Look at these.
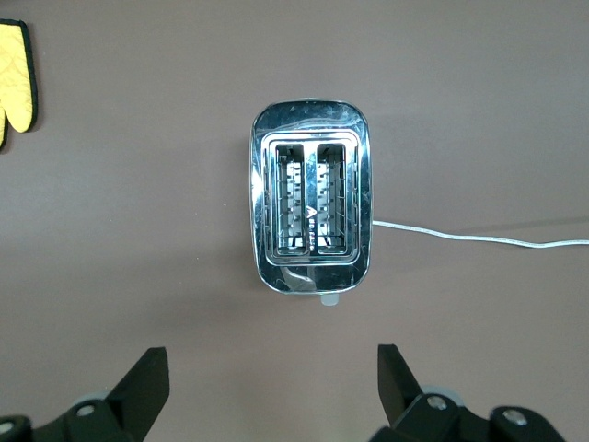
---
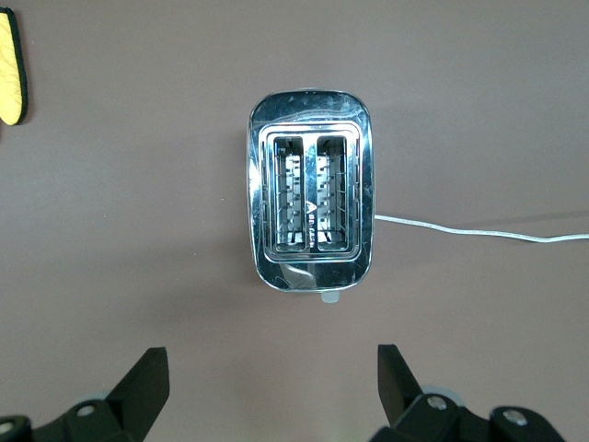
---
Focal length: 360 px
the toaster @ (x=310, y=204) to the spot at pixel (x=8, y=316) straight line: 61.0 centimetres
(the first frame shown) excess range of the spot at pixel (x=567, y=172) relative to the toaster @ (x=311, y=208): 17.1 centimetres
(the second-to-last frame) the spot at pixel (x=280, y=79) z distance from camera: 61.2 centimetres
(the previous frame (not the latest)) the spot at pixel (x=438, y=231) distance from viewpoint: 63.6 centimetres
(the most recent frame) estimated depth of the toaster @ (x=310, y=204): 43.6 centimetres
